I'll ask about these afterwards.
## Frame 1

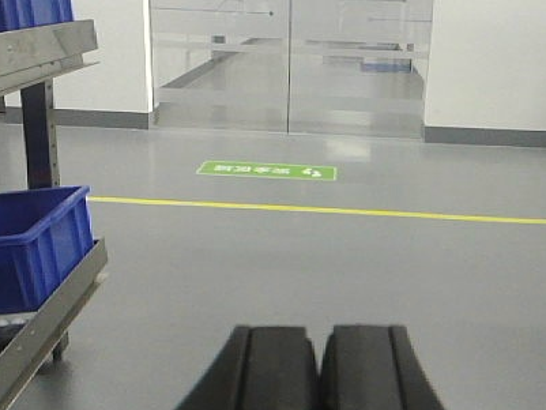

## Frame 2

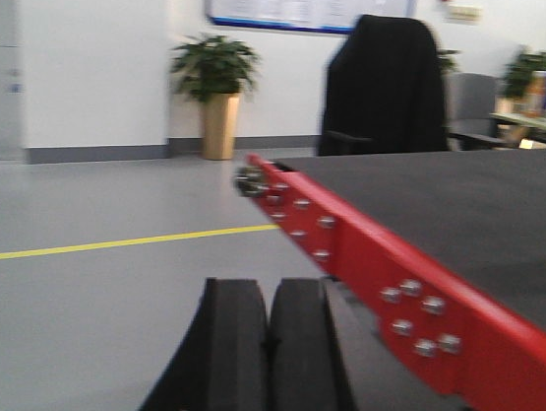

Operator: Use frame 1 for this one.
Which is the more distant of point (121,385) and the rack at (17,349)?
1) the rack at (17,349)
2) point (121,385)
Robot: 2) point (121,385)
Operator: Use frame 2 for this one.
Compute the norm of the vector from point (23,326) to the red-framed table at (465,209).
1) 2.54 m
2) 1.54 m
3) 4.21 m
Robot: 2) 1.54 m
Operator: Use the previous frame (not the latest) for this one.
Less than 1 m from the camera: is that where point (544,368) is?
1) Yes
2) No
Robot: 2) No
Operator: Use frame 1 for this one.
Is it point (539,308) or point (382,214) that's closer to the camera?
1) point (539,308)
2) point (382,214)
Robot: 1) point (539,308)
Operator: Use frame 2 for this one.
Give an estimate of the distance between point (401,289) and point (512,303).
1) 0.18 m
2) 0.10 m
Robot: 2) 0.10 m
